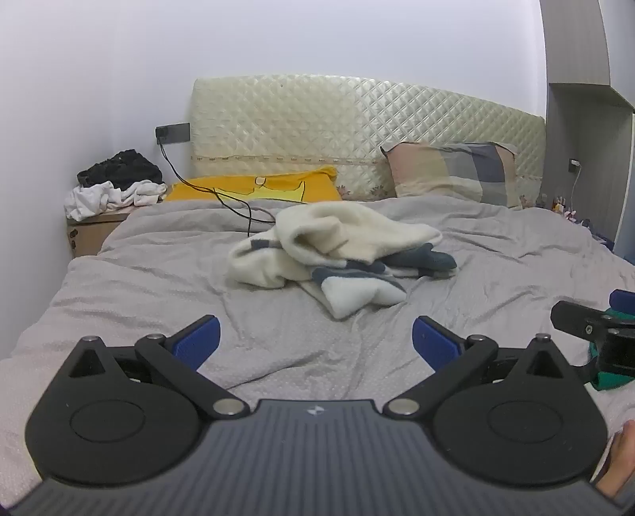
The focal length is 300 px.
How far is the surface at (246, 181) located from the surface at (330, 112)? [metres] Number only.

0.468

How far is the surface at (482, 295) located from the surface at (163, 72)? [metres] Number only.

1.559

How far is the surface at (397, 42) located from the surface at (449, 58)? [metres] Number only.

0.293

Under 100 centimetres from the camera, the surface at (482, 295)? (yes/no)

Yes

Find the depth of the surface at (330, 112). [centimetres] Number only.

118.6

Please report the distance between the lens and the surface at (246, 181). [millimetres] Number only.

1123

